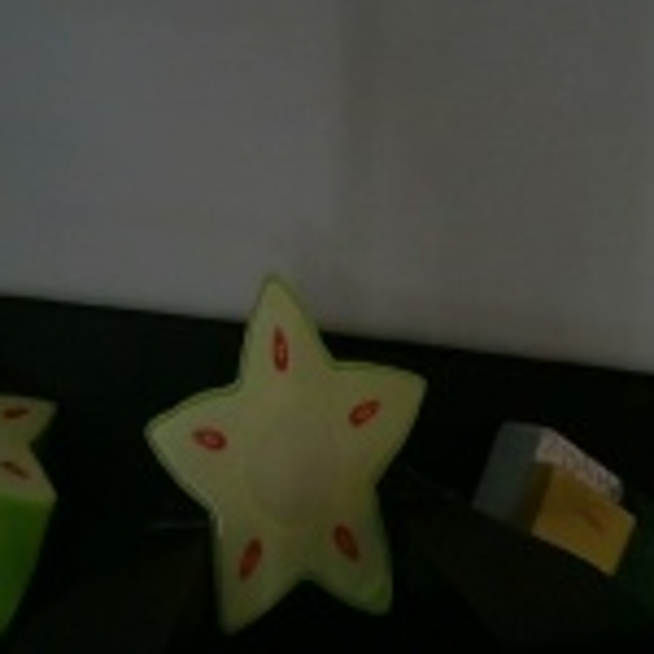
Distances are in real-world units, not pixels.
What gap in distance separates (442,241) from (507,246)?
0.016m

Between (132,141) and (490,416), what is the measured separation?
101 millimetres

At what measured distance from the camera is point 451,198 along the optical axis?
6.62 inches

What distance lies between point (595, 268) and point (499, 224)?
2.6 centimetres

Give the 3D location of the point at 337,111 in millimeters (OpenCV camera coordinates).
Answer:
(2, -38, 164)

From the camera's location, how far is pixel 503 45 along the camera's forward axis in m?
0.169

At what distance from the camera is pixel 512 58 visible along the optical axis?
169 mm

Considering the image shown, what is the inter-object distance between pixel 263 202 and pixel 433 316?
4.6cm

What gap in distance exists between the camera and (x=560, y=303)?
0.173 metres

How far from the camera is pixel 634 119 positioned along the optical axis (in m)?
0.174

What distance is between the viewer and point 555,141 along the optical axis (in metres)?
0.171

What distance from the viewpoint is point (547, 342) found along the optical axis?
173 mm

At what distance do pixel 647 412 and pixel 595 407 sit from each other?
1.4 cm

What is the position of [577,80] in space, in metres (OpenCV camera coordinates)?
(0.060, -0.044, 0.171)

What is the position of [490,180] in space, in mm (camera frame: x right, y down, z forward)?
(39, -26, 169)

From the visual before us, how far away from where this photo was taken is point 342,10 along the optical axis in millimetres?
163

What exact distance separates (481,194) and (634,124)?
0.040m

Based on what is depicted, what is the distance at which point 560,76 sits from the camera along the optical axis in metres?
0.171
